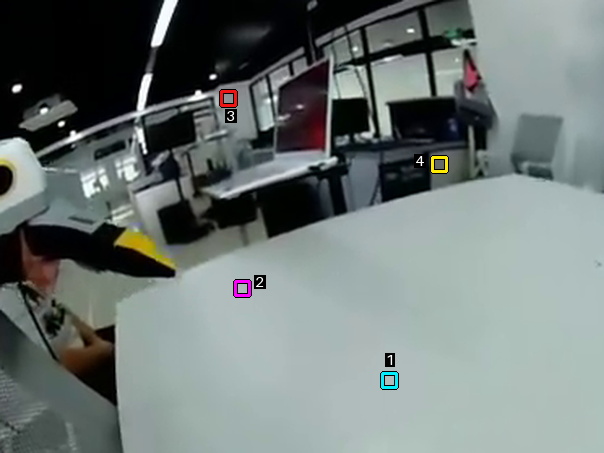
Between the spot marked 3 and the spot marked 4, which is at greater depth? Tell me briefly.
I think the spot marked 3.
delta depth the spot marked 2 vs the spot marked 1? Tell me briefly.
22.6 cm, approximately.
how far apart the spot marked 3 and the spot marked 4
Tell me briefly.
Approximately 433.4 cm.
